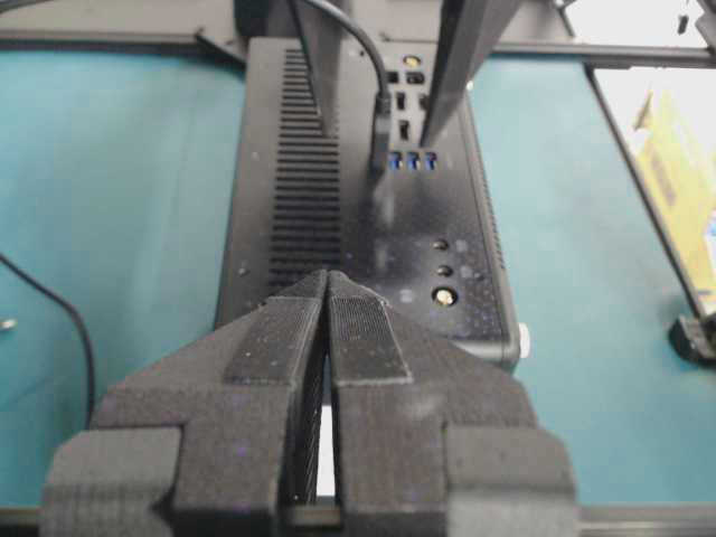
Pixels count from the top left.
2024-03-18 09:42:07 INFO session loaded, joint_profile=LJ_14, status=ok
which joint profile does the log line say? the joint profile is LJ_14.
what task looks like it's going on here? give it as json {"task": "working with a cable plugged into a black box with ports"}
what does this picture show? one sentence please a dark gripper reaches over a black box with vents and ports, which has a cable attached and sits on a teal surface.
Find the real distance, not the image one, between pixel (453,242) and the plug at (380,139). Around 5.8 cm
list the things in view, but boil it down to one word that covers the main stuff electronics
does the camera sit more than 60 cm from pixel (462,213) No
